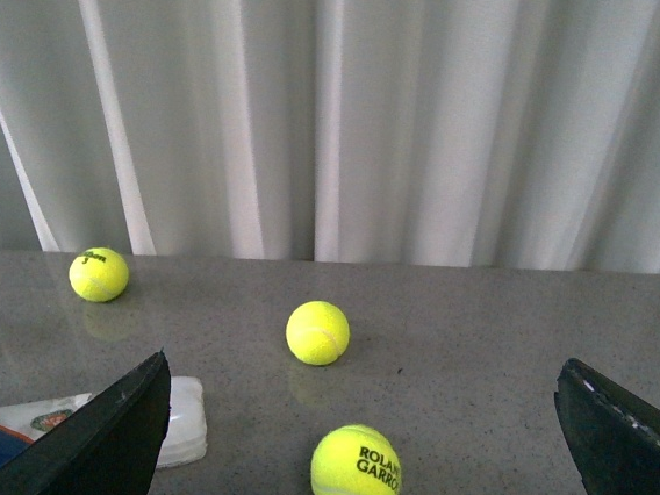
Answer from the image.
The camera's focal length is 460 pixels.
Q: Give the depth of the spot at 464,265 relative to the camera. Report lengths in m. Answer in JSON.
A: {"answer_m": 0.707}
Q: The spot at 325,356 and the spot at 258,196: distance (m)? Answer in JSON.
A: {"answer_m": 0.270}
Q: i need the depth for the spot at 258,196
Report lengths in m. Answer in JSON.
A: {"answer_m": 0.652}
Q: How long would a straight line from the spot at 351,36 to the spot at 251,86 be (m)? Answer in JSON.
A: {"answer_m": 0.133}
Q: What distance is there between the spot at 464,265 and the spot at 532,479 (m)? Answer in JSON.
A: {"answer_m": 0.368}
